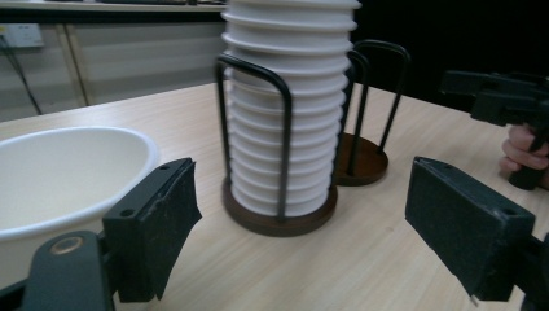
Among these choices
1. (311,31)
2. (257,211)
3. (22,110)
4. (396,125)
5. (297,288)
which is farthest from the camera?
(22,110)

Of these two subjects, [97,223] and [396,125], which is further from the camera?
[396,125]

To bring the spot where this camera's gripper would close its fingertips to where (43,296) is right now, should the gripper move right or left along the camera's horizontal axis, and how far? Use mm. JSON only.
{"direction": "left", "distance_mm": 50}

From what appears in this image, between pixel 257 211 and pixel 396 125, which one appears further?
pixel 396 125

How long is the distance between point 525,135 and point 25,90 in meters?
1.540

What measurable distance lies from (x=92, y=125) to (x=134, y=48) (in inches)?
46.11

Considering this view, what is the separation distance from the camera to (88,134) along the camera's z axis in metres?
0.176

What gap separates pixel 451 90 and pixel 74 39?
143.0 centimetres

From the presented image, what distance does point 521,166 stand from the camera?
0.299m

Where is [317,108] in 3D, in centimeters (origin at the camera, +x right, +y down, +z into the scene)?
(2.8, -3.1, 18.4)

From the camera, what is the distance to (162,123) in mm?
400

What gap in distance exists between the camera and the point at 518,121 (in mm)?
233

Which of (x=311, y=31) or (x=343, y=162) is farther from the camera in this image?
(x=343, y=162)

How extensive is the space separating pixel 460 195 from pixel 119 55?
1566 millimetres

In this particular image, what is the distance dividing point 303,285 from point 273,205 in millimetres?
62

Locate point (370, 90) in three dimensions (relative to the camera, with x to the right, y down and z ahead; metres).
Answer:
(0.201, -0.138, 0.587)

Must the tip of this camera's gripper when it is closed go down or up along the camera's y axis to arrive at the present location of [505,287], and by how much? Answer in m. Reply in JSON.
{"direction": "down", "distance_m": 0.022}

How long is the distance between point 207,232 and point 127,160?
0.086 m

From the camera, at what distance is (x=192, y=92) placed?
528mm

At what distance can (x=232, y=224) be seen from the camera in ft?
0.769

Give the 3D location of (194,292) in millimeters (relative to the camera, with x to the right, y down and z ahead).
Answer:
(-51, 87, 180)

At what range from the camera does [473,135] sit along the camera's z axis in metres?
0.418

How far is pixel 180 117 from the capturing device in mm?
425

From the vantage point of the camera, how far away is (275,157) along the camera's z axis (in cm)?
19.9

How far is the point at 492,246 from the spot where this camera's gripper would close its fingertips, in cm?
6.7

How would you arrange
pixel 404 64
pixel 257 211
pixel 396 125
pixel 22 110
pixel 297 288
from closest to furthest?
pixel 297 288
pixel 257 211
pixel 404 64
pixel 396 125
pixel 22 110

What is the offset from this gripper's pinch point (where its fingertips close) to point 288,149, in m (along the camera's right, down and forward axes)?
(-0.001, -0.011, 0.068)
